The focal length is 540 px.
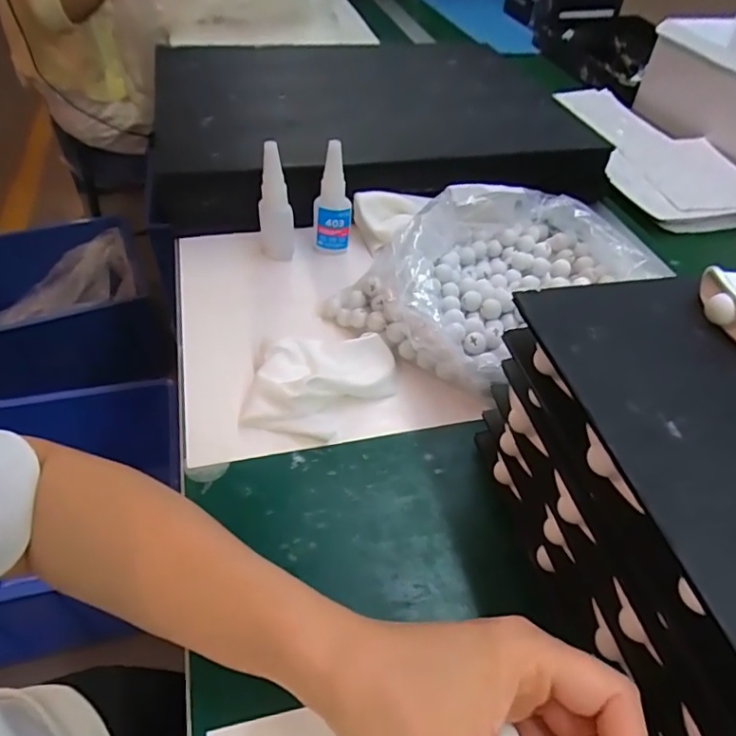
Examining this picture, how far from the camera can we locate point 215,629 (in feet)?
0.779

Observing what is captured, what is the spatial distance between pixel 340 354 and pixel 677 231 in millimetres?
449

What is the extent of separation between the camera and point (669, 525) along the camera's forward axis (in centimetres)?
20.6

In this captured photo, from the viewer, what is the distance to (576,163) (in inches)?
23.63

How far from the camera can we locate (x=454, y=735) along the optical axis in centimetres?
18.8

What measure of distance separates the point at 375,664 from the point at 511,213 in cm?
43.1

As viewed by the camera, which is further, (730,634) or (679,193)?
(679,193)

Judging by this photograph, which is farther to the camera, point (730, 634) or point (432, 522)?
point (432, 522)

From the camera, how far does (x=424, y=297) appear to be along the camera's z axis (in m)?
0.413

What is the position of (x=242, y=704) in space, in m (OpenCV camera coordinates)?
(-0.062, 0.165, 0.267)

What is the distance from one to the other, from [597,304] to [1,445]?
0.333 metres

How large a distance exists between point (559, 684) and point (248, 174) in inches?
17.37

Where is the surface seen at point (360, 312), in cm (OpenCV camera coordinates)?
(-0.6, -4.5, 43.9)

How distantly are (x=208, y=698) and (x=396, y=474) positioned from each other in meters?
0.167

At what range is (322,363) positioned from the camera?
39.7cm

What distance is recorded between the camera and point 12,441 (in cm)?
30.2

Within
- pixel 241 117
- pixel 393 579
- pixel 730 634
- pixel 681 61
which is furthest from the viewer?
pixel 681 61

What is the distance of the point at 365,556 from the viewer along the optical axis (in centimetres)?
32.6

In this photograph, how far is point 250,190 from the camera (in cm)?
49.4

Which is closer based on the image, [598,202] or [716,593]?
[716,593]

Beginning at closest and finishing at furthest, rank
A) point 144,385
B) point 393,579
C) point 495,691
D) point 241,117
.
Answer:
point 495,691
point 393,579
point 241,117
point 144,385

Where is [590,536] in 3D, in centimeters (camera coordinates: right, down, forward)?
(11.7, 8.8, 28.5)

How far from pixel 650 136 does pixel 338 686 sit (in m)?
0.842
